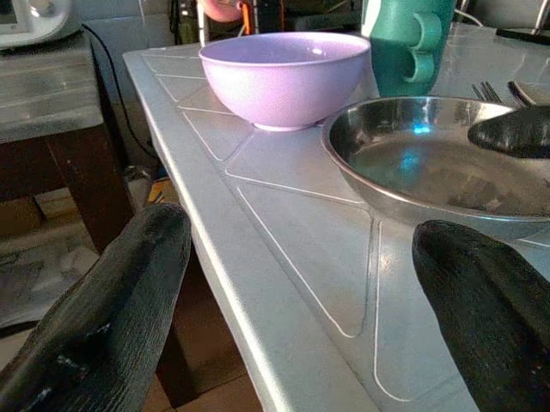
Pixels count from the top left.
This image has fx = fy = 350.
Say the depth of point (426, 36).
28 centimeters

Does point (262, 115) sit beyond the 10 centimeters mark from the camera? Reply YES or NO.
YES

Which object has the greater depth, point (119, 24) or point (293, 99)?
point (119, 24)

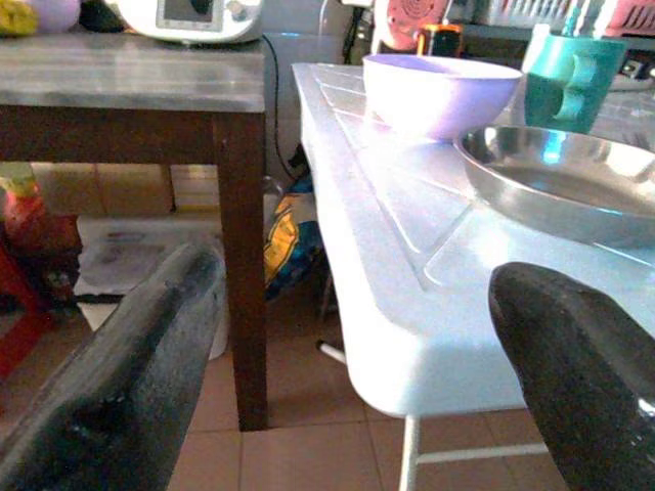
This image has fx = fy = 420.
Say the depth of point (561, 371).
7 centimeters

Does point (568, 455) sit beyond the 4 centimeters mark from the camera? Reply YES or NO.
YES

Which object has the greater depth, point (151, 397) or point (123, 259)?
point (123, 259)

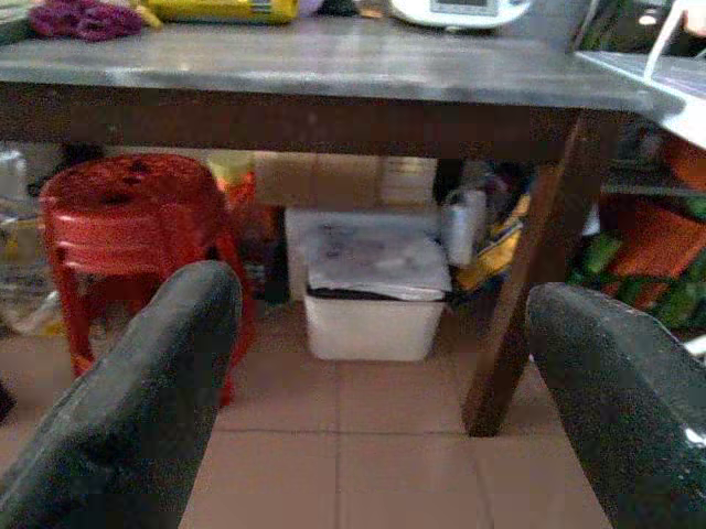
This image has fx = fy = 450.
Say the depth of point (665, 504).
6 centimeters

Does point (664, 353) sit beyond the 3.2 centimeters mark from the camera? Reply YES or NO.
YES

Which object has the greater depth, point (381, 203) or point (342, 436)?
point (381, 203)

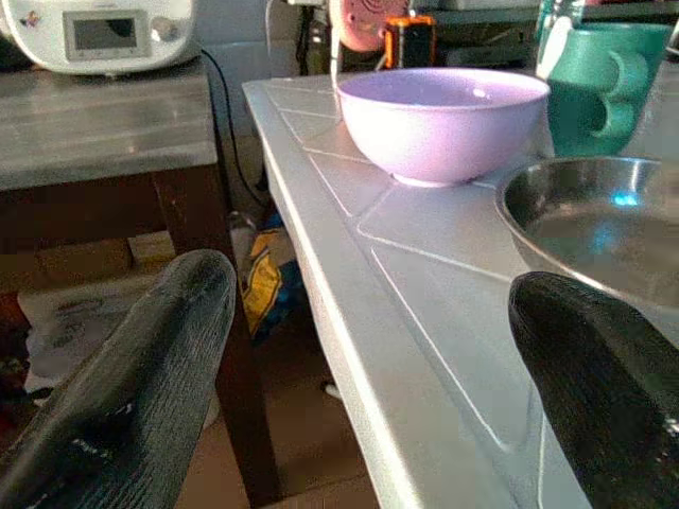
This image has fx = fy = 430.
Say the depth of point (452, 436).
13 centimeters

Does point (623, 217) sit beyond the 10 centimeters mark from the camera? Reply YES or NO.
YES

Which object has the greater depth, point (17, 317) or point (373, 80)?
point (17, 317)

